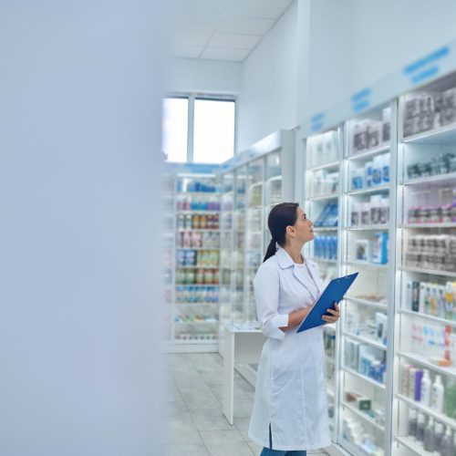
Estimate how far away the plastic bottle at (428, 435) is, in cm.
385.2
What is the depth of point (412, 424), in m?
4.090
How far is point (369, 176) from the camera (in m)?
4.703
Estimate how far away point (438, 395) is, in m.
3.809
